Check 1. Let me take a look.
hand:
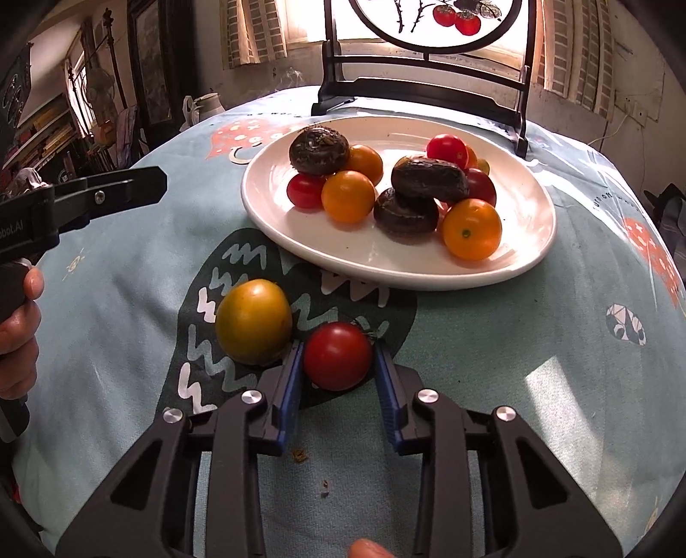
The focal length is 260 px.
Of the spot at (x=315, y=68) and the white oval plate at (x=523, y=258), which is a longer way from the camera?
I think the spot at (x=315, y=68).

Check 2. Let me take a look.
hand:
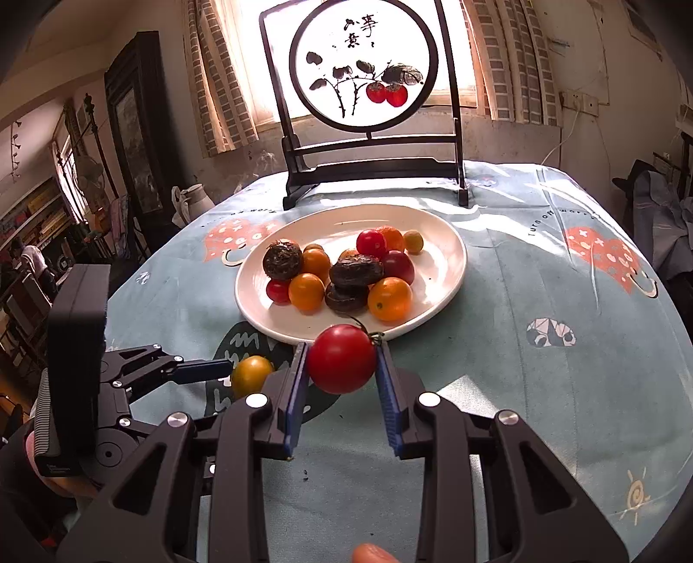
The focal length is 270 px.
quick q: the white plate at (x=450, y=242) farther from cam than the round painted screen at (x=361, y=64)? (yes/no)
No

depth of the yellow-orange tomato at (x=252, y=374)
It's about 7 inches away.

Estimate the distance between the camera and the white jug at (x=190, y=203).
About 38 inches from the camera.

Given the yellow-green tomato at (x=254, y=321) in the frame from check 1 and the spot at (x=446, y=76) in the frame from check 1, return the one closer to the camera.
I'd say the yellow-green tomato at (x=254, y=321) in the frame from check 1.

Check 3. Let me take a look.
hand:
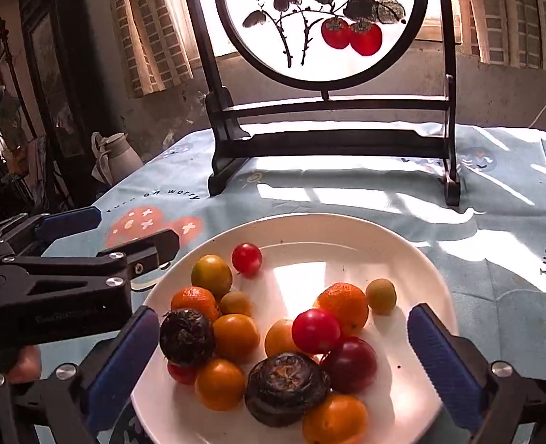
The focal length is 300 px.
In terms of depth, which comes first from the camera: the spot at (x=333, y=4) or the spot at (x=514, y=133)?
The spot at (x=333, y=4).

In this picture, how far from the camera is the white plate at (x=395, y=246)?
About 10 inches from the camera.

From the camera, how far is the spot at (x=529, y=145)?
Maybe 14 inches.

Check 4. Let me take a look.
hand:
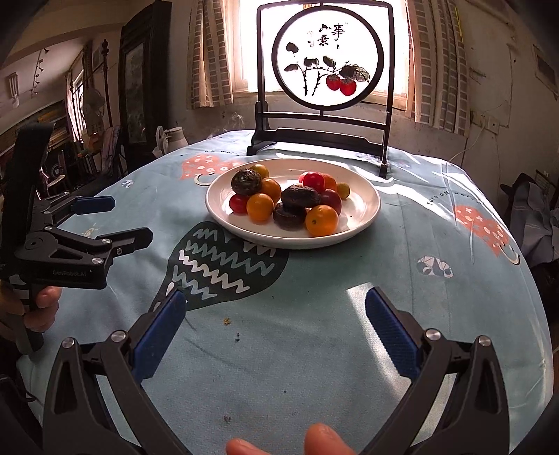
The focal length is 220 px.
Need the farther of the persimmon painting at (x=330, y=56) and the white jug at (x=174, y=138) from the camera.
The white jug is further away.

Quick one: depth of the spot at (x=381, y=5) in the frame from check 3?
Close to 10 inches.

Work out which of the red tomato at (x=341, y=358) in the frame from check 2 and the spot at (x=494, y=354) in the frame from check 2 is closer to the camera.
The red tomato at (x=341, y=358) in the frame from check 2 is the nearer one.

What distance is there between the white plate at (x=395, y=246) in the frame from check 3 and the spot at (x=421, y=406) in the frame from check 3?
That's roughly 6 inches.

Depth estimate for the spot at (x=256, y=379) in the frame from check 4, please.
Its depth is about 5 inches.

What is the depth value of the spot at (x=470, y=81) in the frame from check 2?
Approximately 29 inches.

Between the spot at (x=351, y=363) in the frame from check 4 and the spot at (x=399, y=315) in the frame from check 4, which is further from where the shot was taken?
The spot at (x=351, y=363) in the frame from check 4 lies farther out.

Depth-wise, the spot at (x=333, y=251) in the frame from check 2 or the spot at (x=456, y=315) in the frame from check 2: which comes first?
I'd say the spot at (x=456, y=315) in the frame from check 2.

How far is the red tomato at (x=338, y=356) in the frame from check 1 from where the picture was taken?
The camera is 4 inches from the red tomato at (x=338, y=356) in the frame from check 1.

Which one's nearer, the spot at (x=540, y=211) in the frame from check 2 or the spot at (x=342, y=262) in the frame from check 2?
That's the spot at (x=342, y=262) in the frame from check 2.

